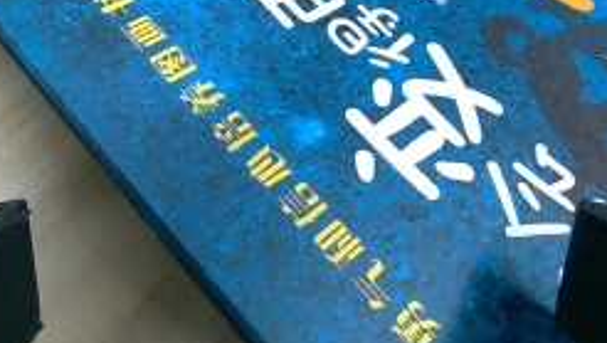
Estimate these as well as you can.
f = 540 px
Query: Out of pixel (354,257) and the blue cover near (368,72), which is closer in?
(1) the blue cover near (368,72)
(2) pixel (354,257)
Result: (2)
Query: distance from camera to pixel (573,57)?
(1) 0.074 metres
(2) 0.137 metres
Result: (2)
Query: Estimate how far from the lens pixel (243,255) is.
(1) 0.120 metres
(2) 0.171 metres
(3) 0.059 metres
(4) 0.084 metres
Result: (4)
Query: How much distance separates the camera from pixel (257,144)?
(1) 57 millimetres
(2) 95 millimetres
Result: (2)
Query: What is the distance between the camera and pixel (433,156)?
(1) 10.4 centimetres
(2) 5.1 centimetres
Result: (1)
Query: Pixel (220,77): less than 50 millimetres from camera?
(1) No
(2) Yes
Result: (1)
